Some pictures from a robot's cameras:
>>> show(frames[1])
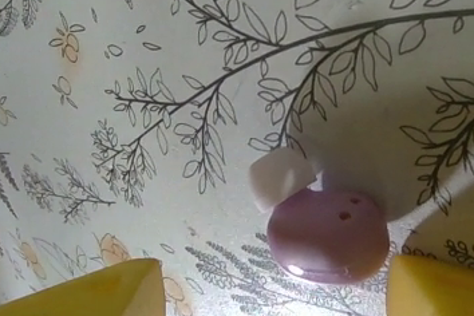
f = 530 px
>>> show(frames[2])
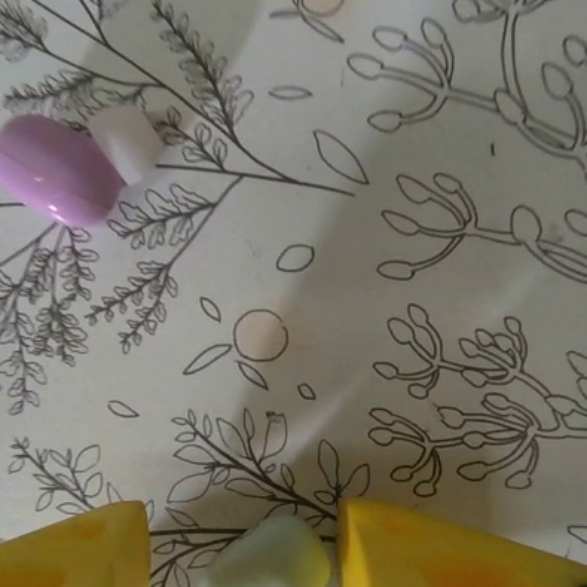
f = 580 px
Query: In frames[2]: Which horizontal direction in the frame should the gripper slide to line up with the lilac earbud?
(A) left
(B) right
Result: A
